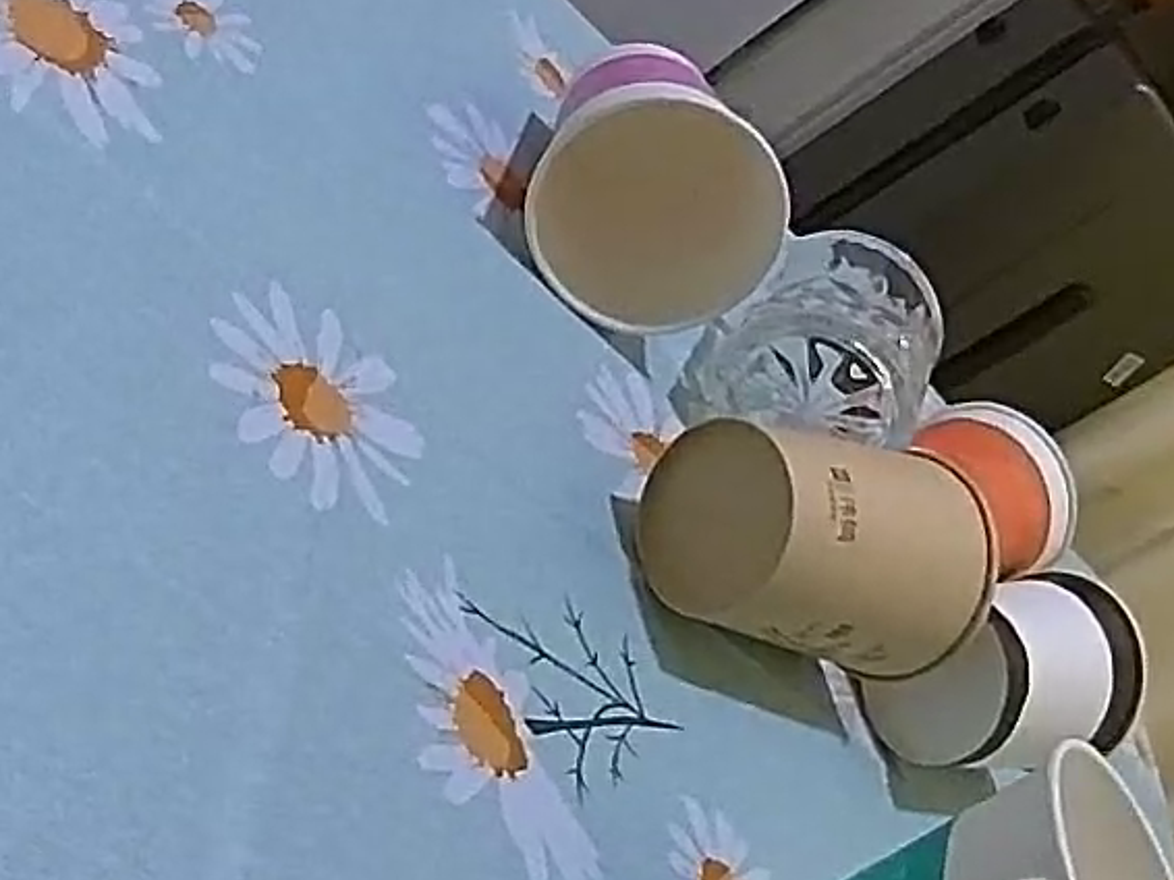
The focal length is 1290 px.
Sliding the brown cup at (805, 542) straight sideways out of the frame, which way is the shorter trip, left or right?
Right.

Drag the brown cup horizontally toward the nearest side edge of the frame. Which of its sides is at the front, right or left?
Right.

